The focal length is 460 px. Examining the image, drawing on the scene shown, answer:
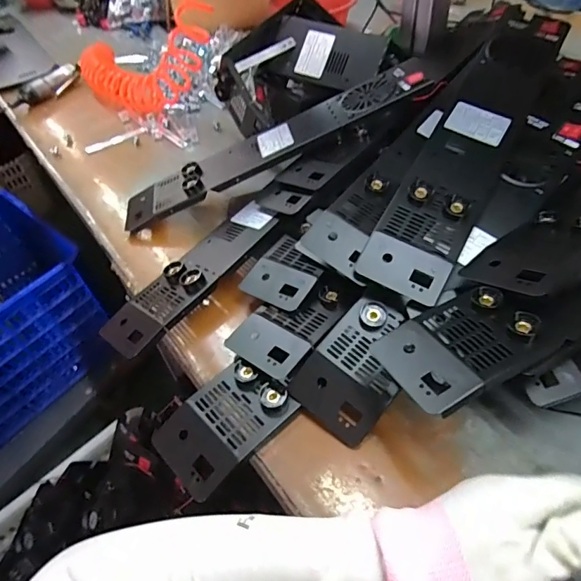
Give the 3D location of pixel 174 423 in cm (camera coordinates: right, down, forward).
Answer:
(-12.7, 14.5, 50.1)

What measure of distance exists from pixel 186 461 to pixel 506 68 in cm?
65.3

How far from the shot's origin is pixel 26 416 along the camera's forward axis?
46.26 inches

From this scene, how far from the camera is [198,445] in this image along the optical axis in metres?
0.48

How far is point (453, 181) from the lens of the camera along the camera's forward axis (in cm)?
55.4

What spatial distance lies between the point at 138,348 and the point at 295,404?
0.665ft

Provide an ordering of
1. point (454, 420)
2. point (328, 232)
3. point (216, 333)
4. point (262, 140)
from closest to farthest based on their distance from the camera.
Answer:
point (454, 420), point (328, 232), point (216, 333), point (262, 140)

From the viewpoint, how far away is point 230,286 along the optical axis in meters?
0.62

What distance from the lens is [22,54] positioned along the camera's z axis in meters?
1.32

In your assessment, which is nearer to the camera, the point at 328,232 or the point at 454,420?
the point at 454,420

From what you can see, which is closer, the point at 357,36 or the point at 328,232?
the point at 328,232

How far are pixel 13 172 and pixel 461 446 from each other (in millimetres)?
2115

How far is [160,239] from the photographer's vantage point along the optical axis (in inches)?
29.26

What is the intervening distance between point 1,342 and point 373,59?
972 mm

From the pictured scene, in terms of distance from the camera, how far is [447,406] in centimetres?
37.7

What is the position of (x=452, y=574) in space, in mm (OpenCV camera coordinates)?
(81, 143, 231)

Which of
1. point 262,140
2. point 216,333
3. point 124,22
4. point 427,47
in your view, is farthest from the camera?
point 124,22

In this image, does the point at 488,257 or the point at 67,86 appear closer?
the point at 488,257

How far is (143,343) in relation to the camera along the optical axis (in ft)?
1.81

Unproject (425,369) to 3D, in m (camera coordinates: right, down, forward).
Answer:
(0.119, 0.070, 0.404)

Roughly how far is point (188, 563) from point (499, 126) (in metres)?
0.58

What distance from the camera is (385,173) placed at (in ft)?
1.90

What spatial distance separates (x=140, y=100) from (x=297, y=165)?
1.763 feet
